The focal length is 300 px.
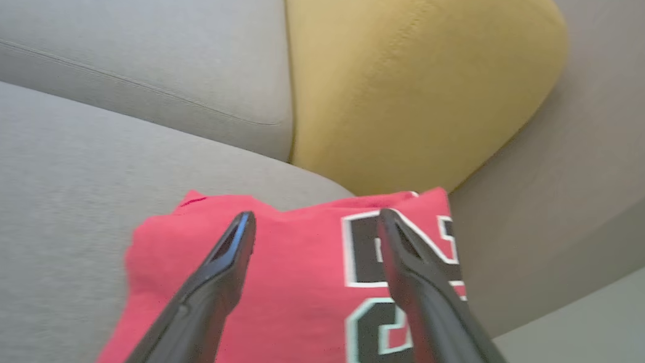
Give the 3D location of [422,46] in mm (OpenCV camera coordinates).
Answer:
(126, -170, 392)

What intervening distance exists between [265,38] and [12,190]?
63.5 centimetres

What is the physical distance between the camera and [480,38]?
1.290 feet

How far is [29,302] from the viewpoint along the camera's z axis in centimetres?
16.4

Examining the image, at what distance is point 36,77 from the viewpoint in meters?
0.37

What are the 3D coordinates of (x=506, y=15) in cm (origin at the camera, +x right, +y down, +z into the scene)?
(23.0, -20.8, 38.8)

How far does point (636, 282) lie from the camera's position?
0.52 meters

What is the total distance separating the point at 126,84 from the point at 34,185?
0.811ft

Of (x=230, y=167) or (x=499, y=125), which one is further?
(x=499, y=125)

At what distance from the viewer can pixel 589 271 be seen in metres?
0.50

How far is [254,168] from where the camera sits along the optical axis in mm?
371

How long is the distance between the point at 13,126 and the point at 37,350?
204 mm

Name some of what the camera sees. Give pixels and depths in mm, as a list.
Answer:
- yellow padded backrest (409, 60): 401 mm

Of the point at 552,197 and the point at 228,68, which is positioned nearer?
the point at 552,197

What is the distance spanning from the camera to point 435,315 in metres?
0.07

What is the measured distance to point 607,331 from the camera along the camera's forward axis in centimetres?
53.8

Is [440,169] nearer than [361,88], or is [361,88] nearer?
[361,88]

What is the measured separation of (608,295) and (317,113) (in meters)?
0.64
